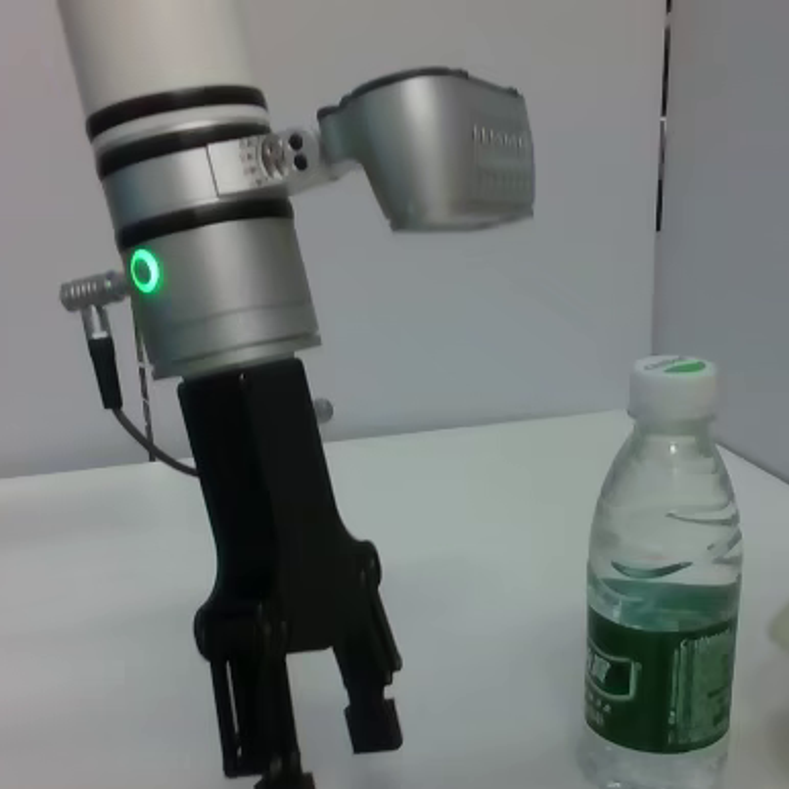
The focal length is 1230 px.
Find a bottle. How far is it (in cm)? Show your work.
Pixel: (667, 593)
Endpoints: (588, 576), (740, 587)
Span in pixels = √((740 - 588)² + (587 - 576)²) = 152 px
Real span ≈ 5.9 cm
Distance = focal length · real span / span in pixels = 1230 · 5.9 / 152 = 47.7 cm
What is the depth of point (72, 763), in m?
0.540
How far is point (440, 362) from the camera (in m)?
0.980
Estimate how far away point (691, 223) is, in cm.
94.7
